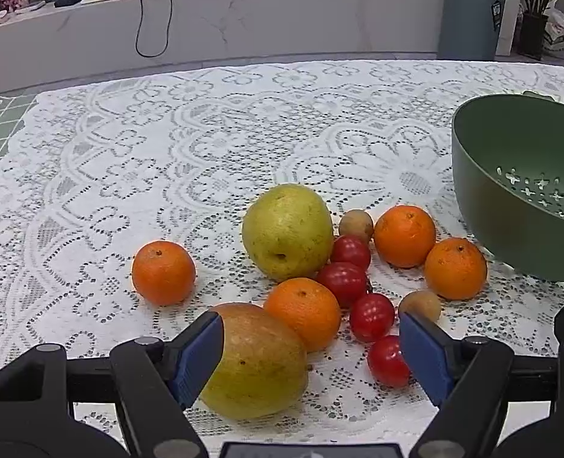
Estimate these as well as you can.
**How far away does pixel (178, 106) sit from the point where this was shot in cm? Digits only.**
53.3

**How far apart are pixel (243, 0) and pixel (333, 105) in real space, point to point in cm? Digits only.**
128.8

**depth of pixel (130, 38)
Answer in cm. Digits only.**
159.7

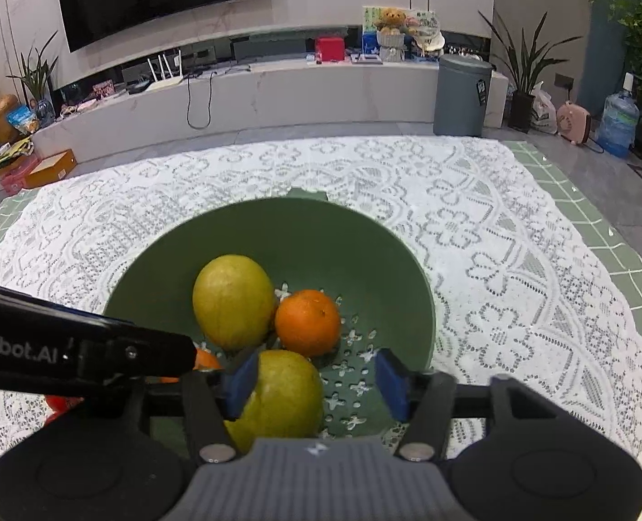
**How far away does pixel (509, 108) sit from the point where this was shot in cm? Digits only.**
157.2

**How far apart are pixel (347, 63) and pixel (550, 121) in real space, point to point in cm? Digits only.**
123.1

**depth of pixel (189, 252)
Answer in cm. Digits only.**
23.9

